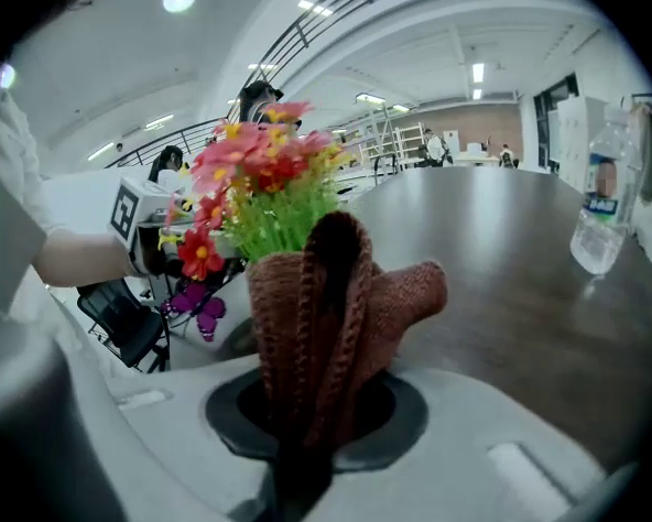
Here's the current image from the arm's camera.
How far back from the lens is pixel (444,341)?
10.8 cm
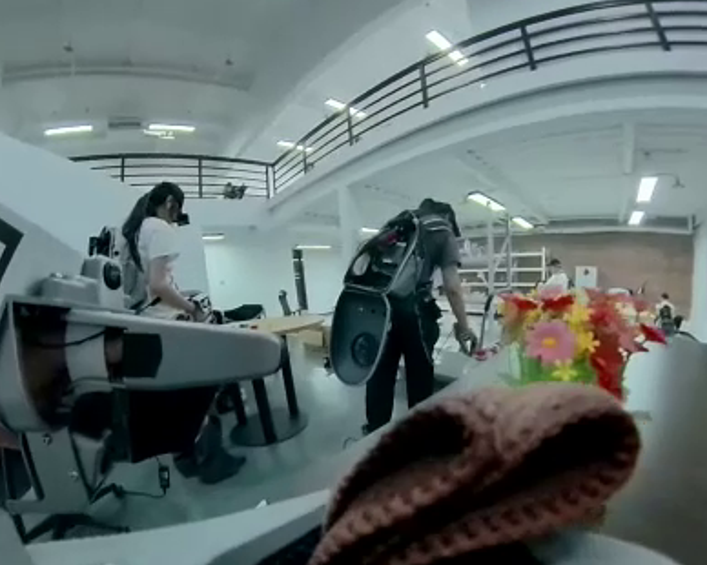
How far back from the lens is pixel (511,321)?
22.7 cm
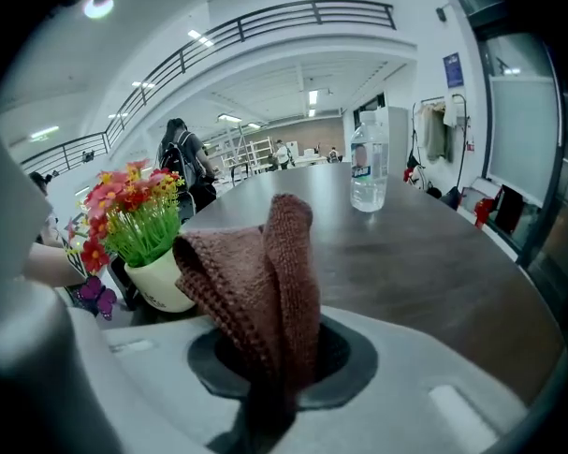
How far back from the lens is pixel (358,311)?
11.5 cm
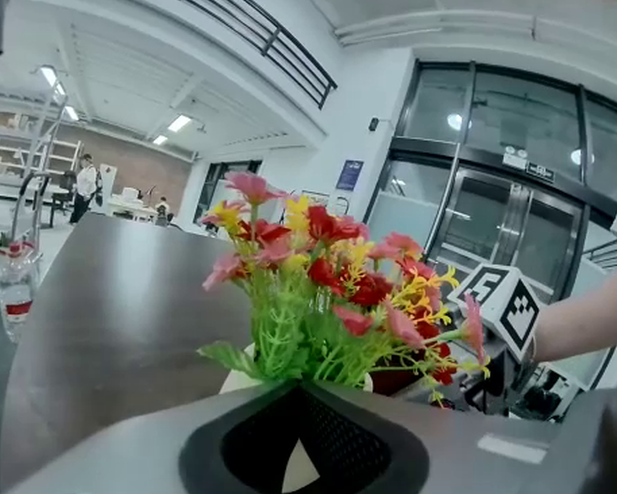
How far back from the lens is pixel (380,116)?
273.9 cm
